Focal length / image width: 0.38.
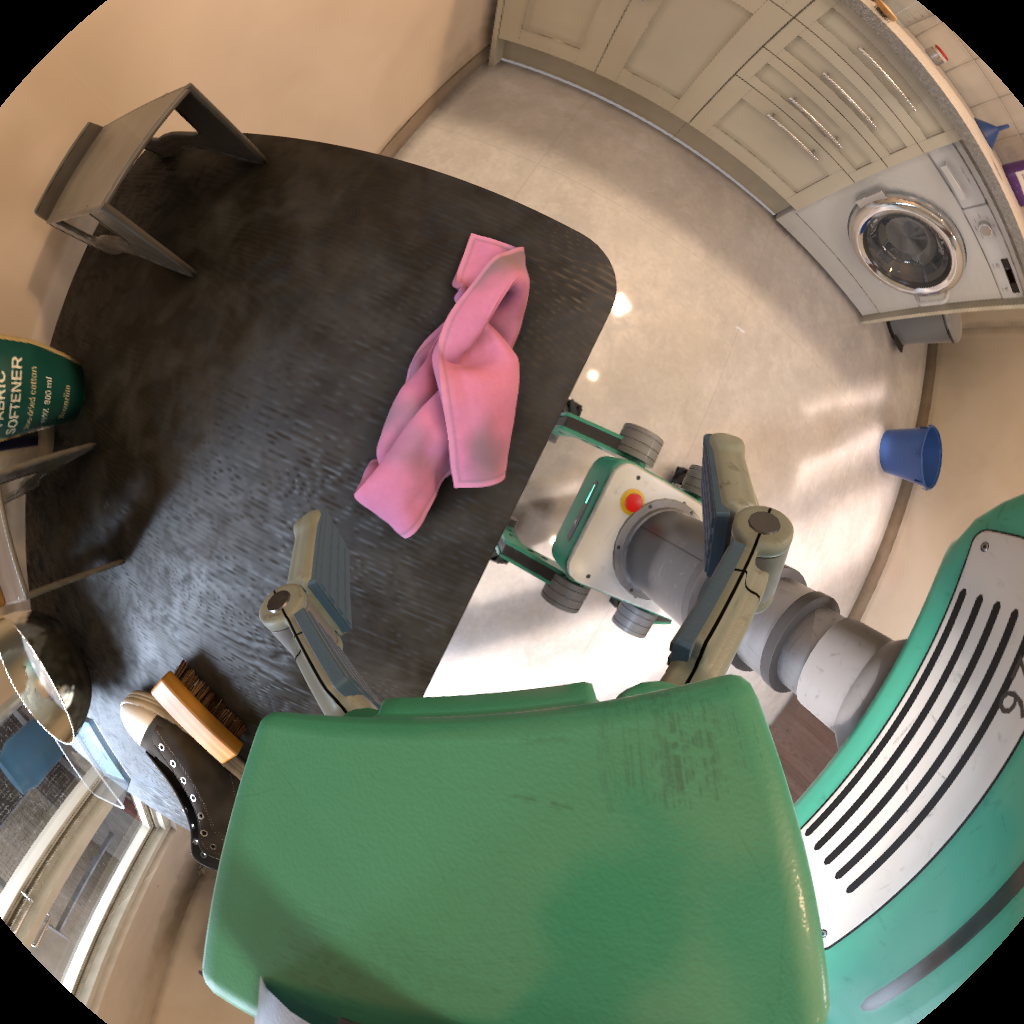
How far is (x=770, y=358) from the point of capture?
106.5 centimetres

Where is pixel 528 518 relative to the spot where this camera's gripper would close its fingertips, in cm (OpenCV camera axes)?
(4.5, 2.2, 93.9)

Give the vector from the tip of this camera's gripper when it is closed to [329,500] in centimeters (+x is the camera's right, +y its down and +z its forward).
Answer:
(-14.6, -0.5, 16.5)

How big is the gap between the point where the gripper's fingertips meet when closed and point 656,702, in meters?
0.093

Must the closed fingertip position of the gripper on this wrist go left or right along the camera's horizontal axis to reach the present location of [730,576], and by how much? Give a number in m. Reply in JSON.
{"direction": "right", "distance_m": 0.043}

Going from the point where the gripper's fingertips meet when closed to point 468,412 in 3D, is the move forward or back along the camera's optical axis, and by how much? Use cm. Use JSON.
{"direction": "forward", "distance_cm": 11.8}

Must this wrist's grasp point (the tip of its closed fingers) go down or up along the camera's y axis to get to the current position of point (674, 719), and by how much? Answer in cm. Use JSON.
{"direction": "down", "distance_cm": 2.8}

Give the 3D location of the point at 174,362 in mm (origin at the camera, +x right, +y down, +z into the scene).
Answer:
(-304, -135, 244)

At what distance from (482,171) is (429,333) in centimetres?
101.6

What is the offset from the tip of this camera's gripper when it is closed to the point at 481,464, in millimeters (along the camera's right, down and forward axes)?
(-20, -27, 136)

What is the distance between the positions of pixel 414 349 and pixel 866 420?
73.40 inches

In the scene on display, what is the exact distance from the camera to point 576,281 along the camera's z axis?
0.281 metres

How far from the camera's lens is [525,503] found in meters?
1.056

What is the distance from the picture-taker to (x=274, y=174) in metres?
0.218

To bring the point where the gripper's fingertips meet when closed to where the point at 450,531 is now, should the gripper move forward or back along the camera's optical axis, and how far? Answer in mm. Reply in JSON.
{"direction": "forward", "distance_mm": 184}

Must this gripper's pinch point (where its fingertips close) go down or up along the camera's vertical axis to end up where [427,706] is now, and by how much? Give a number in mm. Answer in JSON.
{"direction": "down", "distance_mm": 32}

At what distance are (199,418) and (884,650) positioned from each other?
2.056 ft

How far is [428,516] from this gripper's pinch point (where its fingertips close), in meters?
0.190

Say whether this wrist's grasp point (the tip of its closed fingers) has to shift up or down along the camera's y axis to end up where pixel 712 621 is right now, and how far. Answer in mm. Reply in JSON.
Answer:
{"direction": "down", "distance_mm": 24}

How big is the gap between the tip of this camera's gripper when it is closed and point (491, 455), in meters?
0.142
